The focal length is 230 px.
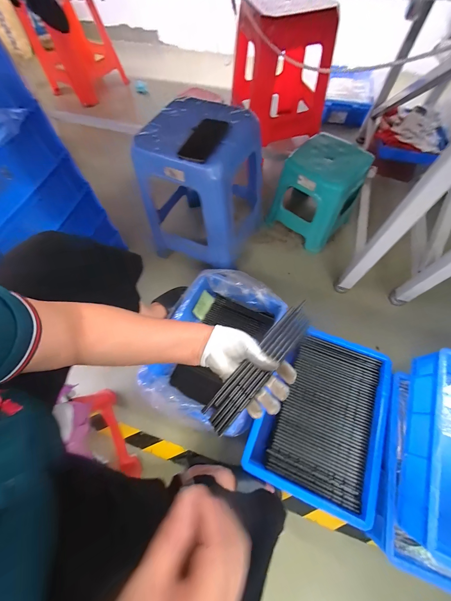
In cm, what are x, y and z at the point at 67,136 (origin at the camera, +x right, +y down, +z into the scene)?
(-87.6, -90.8, 126.6)

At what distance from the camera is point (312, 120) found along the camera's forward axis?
3.584ft

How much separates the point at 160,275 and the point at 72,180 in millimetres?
405

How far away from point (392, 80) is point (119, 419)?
5.514 ft

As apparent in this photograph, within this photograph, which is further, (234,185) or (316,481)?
(234,185)

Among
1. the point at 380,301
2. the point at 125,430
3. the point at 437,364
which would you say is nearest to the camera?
the point at 437,364

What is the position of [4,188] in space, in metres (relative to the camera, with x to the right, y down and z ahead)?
(-0.496, -0.252, 0.512)

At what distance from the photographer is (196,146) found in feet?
1.93

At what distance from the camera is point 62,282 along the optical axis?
1.662 ft

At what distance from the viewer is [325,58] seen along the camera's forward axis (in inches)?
34.93

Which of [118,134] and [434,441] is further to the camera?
[118,134]

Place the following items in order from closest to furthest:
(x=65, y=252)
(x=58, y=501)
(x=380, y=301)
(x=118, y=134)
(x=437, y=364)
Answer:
(x=58, y=501) < (x=65, y=252) < (x=437, y=364) < (x=380, y=301) < (x=118, y=134)

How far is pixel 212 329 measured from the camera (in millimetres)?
377

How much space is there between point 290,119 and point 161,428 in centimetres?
137.1

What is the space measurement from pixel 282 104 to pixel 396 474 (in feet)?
5.41

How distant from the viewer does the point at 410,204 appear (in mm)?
519

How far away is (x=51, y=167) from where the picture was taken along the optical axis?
1.932ft

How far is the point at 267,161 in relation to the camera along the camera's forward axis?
1.05 meters

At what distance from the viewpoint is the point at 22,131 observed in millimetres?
506

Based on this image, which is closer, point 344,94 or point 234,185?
point 234,185

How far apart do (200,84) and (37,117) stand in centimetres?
149.8

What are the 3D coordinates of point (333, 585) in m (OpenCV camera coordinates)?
(0.355, 0.934, 0.749)

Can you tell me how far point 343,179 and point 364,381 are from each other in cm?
62.1
